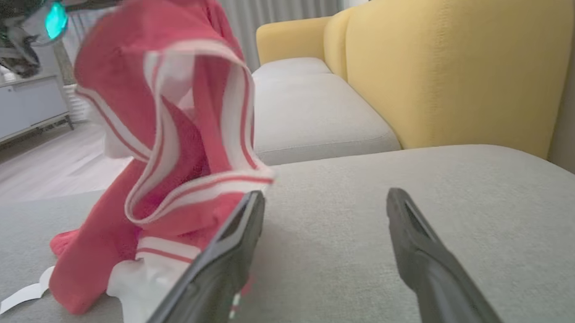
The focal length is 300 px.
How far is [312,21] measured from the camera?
2805mm

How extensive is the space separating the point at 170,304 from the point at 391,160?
0.449 m

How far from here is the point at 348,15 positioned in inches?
64.43

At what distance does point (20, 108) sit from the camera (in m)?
2.454

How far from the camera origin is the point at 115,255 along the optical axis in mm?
271

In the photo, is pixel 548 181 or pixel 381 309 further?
pixel 548 181

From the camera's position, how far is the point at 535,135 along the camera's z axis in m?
0.607

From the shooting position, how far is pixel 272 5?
11.656 ft

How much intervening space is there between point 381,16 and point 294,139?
50.6 cm

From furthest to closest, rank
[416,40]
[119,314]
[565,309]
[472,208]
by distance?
[416,40] > [472,208] > [119,314] > [565,309]

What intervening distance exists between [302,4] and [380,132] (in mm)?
3290

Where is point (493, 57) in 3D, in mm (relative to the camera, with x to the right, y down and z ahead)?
(395, -203, 549)

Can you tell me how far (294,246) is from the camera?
300 millimetres

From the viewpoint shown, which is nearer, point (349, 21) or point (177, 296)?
point (177, 296)

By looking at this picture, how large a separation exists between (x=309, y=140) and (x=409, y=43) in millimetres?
312

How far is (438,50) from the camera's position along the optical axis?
57.3 centimetres

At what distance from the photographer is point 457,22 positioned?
54.3 centimetres

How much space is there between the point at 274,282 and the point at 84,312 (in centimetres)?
16.3

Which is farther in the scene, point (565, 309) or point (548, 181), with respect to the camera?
point (548, 181)

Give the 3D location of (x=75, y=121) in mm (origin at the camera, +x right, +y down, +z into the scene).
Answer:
(-2056, -391, 3179)

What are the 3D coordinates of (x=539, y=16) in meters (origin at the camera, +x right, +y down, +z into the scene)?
(0.469, -0.274, 0.519)

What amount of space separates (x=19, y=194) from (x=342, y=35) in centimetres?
188.1

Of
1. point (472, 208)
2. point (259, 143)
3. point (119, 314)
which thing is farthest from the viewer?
point (259, 143)
